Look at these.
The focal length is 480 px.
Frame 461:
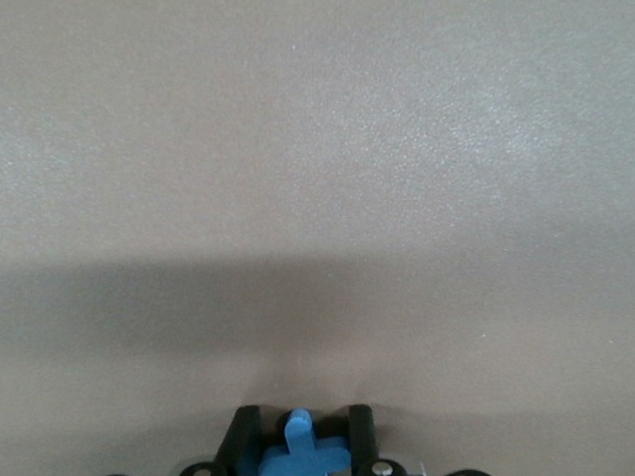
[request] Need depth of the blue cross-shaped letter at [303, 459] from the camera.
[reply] 5.7 inches.
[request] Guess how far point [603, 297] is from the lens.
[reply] 5.7 inches.
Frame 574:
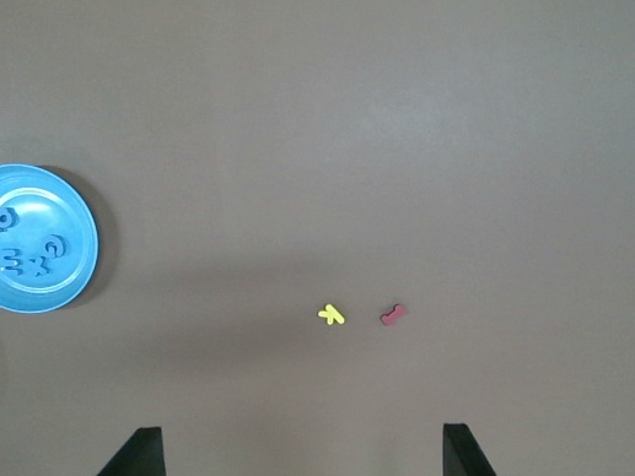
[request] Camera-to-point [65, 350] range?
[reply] 26.7 inches.
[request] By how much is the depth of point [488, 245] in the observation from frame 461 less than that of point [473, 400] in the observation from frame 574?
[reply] 20.4 inches.
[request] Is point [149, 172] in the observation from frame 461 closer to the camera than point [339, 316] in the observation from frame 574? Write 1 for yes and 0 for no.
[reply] 1
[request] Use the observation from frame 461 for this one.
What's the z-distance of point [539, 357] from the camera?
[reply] 5.8 inches.
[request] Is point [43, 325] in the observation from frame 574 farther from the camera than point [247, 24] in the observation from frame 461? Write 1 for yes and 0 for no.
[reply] 1
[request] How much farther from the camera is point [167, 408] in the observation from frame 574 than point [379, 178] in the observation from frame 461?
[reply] 21.1 inches.
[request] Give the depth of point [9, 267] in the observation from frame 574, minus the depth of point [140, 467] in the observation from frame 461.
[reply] 19.7 inches.
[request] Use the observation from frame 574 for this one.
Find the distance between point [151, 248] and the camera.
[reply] 25.8 inches.
